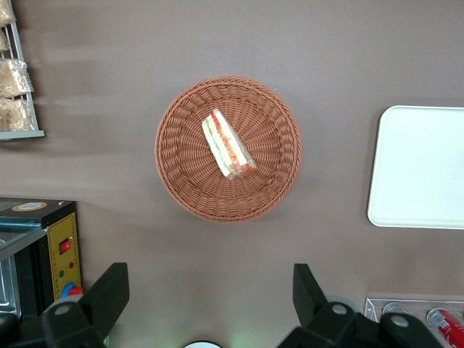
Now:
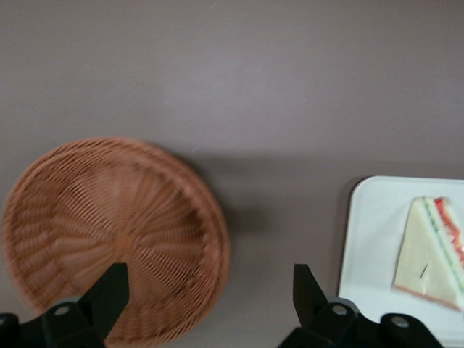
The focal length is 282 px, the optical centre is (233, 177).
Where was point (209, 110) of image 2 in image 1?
[286, 62]
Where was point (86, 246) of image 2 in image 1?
[201, 155]
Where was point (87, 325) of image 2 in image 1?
on the gripper
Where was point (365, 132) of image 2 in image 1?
[390, 76]
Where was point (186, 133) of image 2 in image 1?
[271, 78]
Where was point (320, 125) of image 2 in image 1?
[360, 71]
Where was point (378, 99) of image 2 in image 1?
[400, 53]
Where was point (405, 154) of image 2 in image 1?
[418, 90]
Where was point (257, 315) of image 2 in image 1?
[313, 207]
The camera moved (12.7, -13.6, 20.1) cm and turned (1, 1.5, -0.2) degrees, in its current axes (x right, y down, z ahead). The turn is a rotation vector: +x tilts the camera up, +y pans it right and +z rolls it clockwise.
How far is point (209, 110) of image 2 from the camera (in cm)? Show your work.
Same point in image 1: (286, 62)
Lens distortion: small
Corrected for the turn = (286, 62) rotated by (-1, -1.5, 0.2) degrees = (278, 68)
Disparity in x = 278 − 209 = 69 px
Pixels from centre = 278 − 233 = 45 px
Depth = (focal length × move right − pixels from centre × move ahead) ÷ disparity = (282 × 12.7 − 45 × 20.1) ÷ 69 = (3581.4 − 904.5) ÷ 69 = 2676.9 ÷ 69 = 38.8 cm
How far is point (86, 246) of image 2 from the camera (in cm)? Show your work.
Same point in image 1: (201, 155)
Lens distortion: small
Corrected for the turn = (201, 155) rotated by (-1, -1.5, 0.2) degrees = (194, 160)
Disparity in x = 194 − 86 = 108 px
Pixels from centre = 194 − 233 = -39 px
Depth = (focal length × move right − pixels from centre × move ahead) ÷ disparity = (282 × 12.7 − (-39) × 20.1) ÷ 108 = (3581.4 − (-783.9)) ÷ 108 = 4365.3 ÷ 108 = 40.4 cm
